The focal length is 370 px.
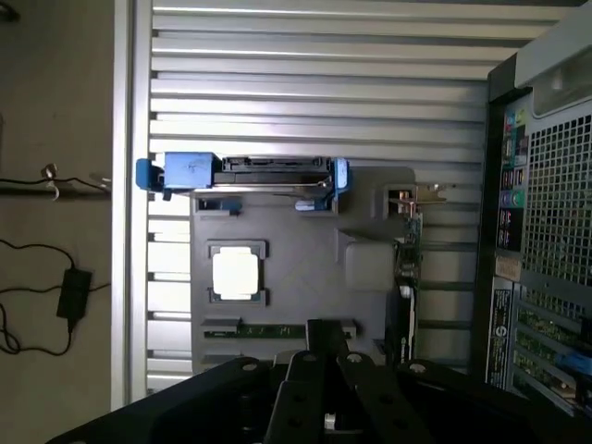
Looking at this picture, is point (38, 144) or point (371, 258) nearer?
point (371, 258)

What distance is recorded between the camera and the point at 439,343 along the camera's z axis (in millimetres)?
362

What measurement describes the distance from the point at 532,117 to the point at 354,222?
6.66 inches

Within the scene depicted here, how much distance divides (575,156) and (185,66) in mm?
339

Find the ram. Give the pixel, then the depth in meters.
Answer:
(268, 330), 0.348 meters

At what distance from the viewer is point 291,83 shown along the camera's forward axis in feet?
1.169

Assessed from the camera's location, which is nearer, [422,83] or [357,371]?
[357,371]

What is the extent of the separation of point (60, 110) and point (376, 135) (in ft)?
4.364

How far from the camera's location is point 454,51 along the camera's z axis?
1.149 feet

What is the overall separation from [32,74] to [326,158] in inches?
59.68

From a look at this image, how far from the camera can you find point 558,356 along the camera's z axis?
27.4cm

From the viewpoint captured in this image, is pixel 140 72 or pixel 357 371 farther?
pixel 140 72

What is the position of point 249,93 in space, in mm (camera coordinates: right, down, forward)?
(-45, -130, 357)

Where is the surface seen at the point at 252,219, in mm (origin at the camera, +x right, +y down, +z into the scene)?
(-41, -6, 351)

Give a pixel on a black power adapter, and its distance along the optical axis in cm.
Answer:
(74,290), 124.6 cm

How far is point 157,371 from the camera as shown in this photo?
1.214 feet

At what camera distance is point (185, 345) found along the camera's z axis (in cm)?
36.6

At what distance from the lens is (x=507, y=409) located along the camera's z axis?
0.084 m

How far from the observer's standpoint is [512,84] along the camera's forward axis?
296 millimetres
